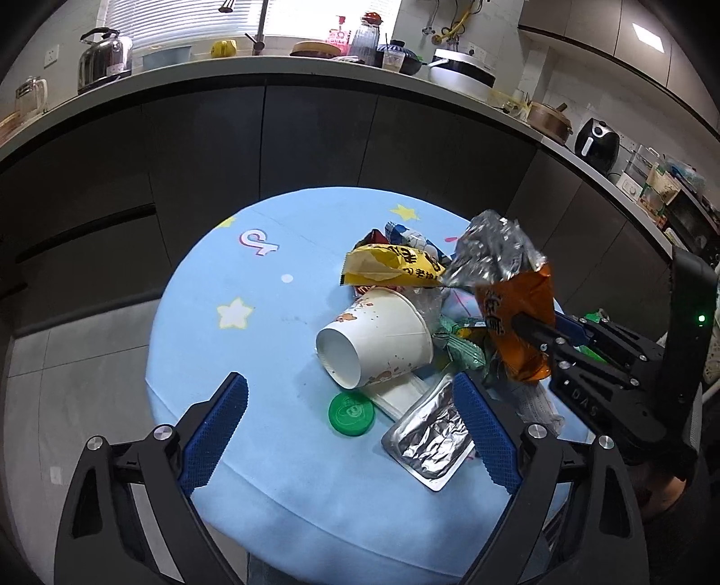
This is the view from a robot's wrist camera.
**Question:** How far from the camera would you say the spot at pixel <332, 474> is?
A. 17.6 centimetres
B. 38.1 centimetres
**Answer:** A

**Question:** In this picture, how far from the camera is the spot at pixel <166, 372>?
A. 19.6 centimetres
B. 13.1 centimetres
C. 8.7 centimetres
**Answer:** A

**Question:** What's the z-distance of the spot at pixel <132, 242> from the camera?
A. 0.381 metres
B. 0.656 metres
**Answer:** B

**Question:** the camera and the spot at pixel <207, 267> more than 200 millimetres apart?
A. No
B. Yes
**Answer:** B

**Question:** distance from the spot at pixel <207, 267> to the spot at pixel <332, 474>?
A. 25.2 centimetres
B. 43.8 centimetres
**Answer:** A

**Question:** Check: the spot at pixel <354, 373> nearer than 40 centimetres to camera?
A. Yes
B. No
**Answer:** A

